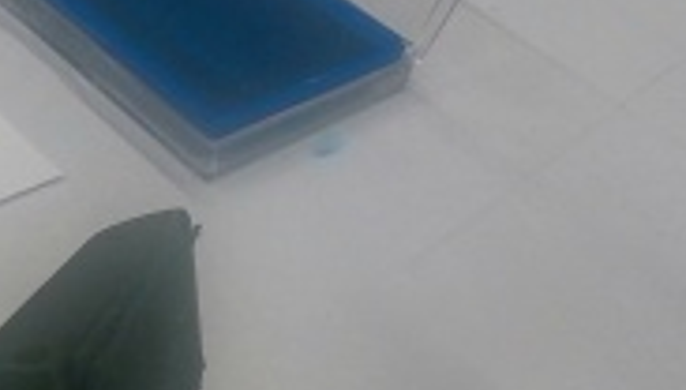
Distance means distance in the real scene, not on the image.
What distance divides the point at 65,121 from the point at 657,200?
0.18 meters

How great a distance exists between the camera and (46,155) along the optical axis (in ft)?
0.71

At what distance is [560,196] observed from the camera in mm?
252

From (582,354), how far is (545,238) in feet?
0.14

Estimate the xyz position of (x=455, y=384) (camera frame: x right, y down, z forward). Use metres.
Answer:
(0.027, 0.045, 0.190)

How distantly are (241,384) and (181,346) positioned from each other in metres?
0.09

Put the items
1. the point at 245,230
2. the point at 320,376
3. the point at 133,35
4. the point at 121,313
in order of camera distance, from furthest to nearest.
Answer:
the point at 133,35, the point at 245,230, the point at 320,376, the point at 121,313

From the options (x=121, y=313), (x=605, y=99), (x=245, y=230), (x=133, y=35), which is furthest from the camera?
(x=605, y=99)

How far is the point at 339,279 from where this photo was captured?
0.678ft

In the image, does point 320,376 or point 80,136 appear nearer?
point 320,376

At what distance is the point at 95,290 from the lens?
3.08 inches

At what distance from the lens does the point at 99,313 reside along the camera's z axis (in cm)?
7.4

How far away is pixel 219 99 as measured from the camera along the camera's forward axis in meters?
0.23

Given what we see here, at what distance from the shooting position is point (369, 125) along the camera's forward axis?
0.26 meters

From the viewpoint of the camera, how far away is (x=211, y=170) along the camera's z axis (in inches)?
8.65

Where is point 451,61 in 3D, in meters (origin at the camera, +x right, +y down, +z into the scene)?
(0.040, -0.048, 0.298)

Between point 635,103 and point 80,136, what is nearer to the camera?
point 80,136

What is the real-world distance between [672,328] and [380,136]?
0.10 meters

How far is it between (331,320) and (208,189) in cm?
5.2

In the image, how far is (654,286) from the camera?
0.23m

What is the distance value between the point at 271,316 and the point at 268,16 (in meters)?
0.11

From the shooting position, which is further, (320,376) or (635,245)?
(635,245)

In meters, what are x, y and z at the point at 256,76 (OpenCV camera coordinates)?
(-0.024, -0.034, 0.238)
